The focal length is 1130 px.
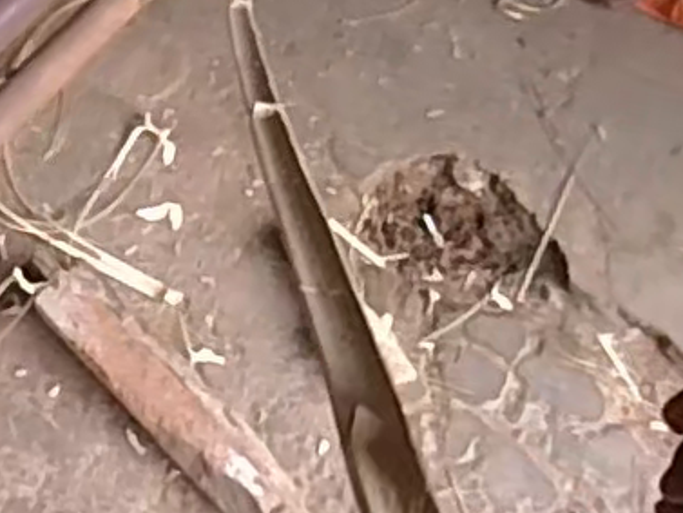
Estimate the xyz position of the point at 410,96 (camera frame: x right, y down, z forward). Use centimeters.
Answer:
(9.4, -23.0, 165.0)

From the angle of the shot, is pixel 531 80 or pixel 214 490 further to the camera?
pixel 531 80

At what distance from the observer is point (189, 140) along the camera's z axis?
1.59m

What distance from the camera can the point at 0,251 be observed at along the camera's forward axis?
4.876 ft

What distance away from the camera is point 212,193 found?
1.57m

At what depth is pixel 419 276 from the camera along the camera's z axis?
156.0cm

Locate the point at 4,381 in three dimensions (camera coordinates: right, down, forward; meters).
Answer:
(-0.433, 0.162, 1.425)

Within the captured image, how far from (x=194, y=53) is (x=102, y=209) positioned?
0.27 meters

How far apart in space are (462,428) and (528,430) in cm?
7.8

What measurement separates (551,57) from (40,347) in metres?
0.83

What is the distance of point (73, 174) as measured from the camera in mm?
1535

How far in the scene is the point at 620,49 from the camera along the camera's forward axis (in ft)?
5.58

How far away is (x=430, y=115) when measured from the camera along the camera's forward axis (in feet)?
5.37

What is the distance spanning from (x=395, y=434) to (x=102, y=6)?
1.14m

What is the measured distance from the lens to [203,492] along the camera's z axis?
139.3cm

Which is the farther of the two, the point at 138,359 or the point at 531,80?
the point at 531,80

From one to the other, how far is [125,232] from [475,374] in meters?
0.49

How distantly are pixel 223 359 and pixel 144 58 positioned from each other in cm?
45.2

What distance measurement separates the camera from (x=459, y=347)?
1514 mm

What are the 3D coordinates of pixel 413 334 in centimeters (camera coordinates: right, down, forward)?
(8.7, 9.8, 151.7)
